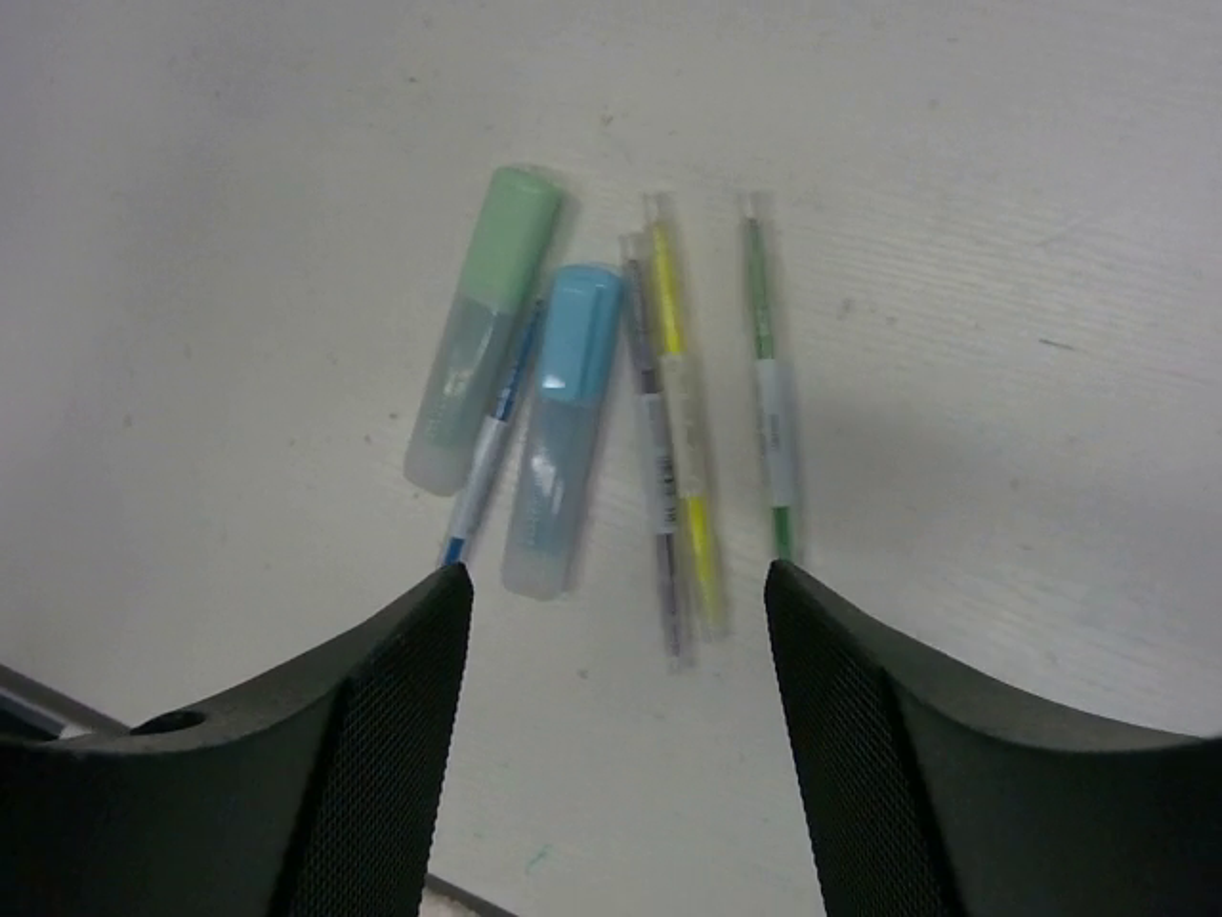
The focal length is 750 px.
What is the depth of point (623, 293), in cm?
25.5
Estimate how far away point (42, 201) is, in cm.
32.3
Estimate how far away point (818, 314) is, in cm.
24.1
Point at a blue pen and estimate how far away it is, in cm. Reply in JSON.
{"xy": [493, 434], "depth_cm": 27.6}
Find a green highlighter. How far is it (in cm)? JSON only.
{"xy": [510, 237], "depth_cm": 25.3}
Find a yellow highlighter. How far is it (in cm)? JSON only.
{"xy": [669, 297], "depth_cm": 25.1}
